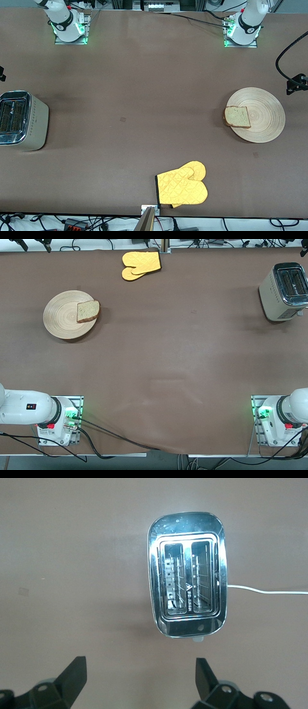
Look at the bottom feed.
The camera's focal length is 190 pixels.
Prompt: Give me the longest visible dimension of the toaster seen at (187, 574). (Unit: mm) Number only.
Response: 247

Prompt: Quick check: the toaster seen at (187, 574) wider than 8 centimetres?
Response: yes

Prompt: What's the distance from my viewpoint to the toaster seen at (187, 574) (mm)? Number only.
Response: 370

